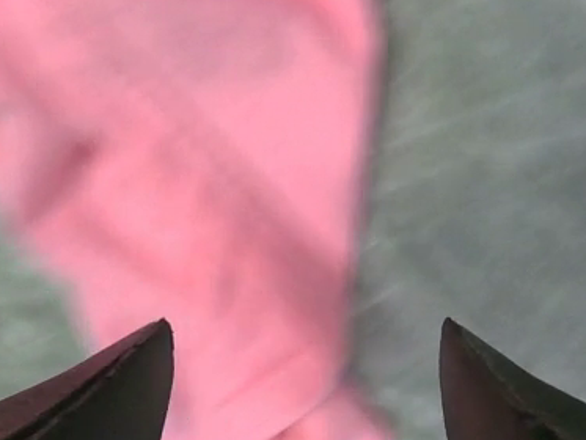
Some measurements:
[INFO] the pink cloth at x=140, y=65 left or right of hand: Left
